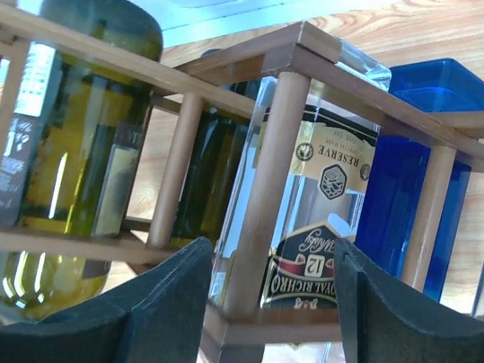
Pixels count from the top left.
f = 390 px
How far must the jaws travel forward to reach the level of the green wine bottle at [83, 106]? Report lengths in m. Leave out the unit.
0.098

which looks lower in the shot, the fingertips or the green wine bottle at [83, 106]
the fingertips

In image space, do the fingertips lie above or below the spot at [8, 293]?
above

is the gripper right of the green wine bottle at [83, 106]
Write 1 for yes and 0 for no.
1

